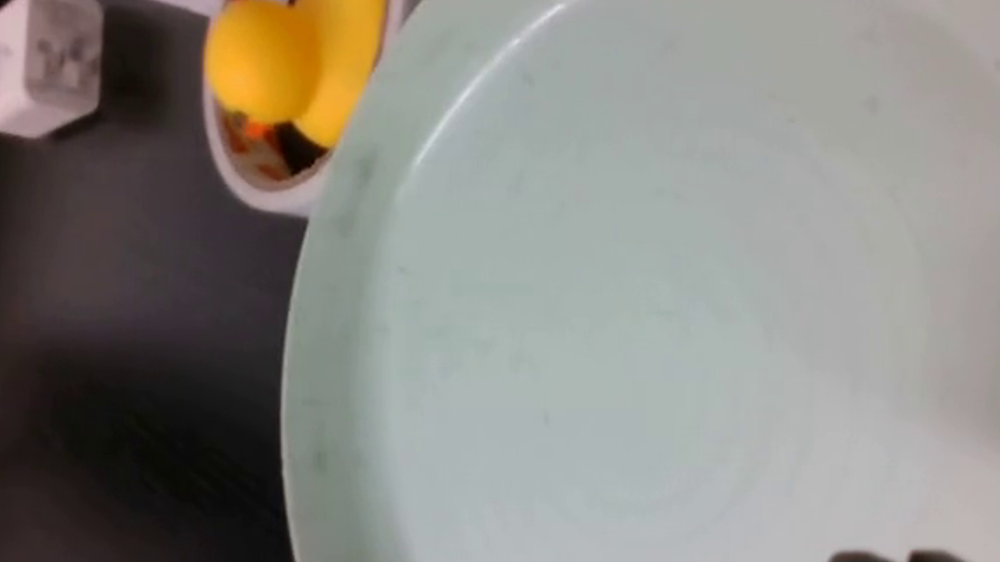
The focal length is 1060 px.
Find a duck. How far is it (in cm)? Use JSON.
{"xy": [292, 36], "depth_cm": 26.7}
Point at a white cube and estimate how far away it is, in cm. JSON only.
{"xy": [41, 53], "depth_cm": 40.3}
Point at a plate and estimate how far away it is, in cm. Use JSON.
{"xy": [671, 325], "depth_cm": 21.6}
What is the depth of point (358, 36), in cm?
26.4
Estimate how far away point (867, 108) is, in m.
0.19
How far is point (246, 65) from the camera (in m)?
0.27
